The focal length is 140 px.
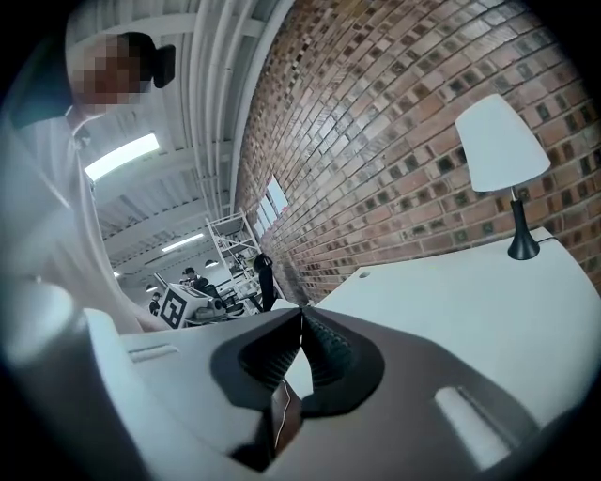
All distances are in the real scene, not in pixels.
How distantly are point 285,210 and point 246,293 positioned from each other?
1.605 m

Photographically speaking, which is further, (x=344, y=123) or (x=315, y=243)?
(x=315, y=243)

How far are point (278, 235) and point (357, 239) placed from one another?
38.49 inches

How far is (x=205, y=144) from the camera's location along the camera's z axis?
148.4 centimetres

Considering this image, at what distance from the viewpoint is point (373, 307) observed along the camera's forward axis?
374mm

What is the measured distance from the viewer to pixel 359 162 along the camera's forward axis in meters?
0.539

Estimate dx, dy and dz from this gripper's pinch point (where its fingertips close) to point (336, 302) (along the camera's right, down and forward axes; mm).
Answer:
(142, 196, 409)

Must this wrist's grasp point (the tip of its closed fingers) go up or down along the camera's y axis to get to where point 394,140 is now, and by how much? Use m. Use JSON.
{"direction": "up", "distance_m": 0.405}

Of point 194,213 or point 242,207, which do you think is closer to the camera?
point 242,207

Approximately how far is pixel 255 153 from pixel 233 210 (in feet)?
7.373

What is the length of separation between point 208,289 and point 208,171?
209.1 centimetres

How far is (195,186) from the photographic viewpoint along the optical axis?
2.484m

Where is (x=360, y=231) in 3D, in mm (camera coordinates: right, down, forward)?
(292, -38, 680)

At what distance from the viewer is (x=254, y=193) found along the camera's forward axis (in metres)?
1.656

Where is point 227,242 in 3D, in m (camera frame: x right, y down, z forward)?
(-1.238, 0.061, 2.195)

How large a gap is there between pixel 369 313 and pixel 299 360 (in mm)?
234

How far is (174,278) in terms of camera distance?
129.52 inches

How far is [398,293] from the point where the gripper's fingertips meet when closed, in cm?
41.2

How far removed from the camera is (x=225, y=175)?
2.523 meters

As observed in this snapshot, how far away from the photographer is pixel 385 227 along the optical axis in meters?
0.562

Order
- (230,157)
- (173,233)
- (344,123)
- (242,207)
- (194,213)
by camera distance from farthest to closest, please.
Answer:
(173,233), (194,213), (242,207), (230,157), (344,123)

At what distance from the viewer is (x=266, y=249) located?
2.114 meters

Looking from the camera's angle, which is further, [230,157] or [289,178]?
[230,157]

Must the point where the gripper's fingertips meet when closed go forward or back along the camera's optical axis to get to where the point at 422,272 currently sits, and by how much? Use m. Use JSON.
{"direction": "forward", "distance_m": 0.274}

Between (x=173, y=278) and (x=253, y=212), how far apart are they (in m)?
3.736

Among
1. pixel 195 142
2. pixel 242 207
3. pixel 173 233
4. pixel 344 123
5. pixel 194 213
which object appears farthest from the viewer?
pixel 173 233

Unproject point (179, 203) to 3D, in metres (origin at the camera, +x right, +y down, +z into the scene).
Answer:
(-2.826, -0.829, 2.621)
